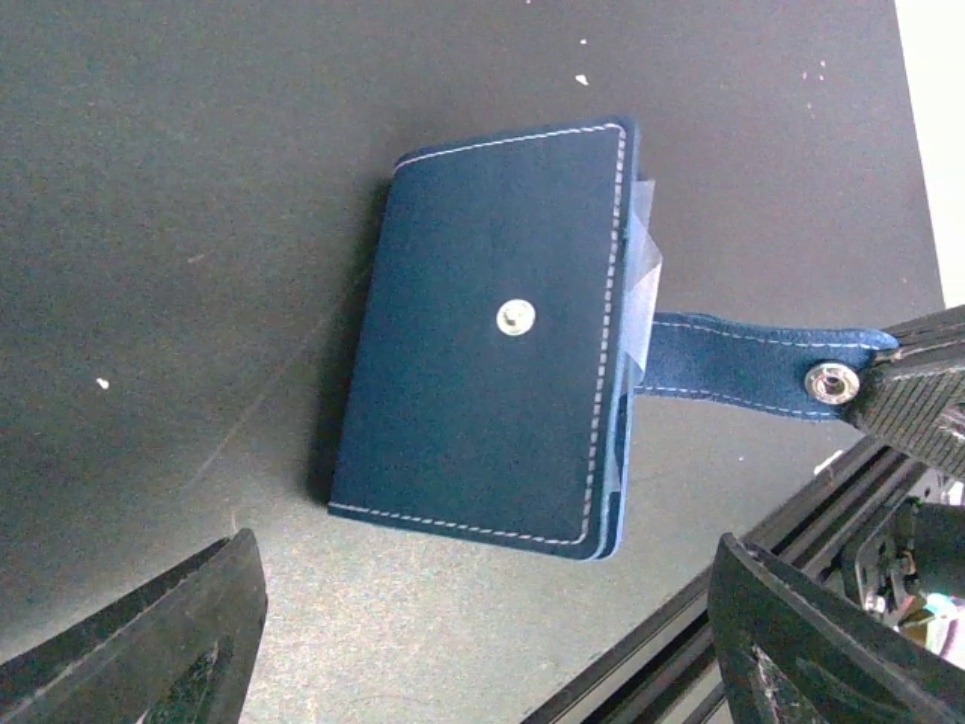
- what's the side-to-side gap from the fingers to the silver snap at [833, 383]
- Right 6.9cm
- How far in the gripper's pointing direction does the silver snap at [833, 383] lie beyond the fingertips?
- 3.3cm
